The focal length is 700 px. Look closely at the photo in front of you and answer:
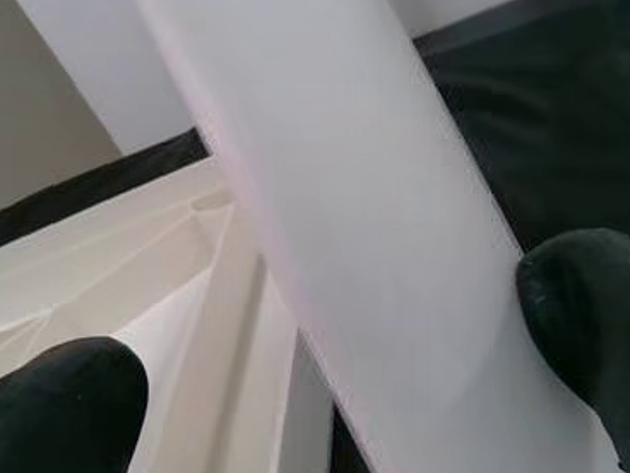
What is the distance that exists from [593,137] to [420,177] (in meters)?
0.28

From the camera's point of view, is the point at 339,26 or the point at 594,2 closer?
the point at 339,26

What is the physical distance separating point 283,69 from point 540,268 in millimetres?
43

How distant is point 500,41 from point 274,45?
1.292 ft

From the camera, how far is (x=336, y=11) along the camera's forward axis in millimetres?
99

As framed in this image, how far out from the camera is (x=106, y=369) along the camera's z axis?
8.9cm

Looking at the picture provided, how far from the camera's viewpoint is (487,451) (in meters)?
0.09

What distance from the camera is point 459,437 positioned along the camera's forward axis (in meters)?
0.09

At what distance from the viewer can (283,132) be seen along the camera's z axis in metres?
0.09

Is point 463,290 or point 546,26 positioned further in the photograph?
point 546,26

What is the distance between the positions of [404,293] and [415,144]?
0.068ft

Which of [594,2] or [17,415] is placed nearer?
[17,415]

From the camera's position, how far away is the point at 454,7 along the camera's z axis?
0.50 meters

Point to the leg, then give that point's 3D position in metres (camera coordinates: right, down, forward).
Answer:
[358, 259], at (0.006, 0.003, 0.098)

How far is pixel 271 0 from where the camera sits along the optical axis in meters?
0.10

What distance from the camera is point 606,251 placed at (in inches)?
3.46

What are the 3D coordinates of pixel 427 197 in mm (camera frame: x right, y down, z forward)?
(15, -5, 96)

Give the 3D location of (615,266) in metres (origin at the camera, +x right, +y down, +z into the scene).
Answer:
(0.036, 0.004, 0.084)
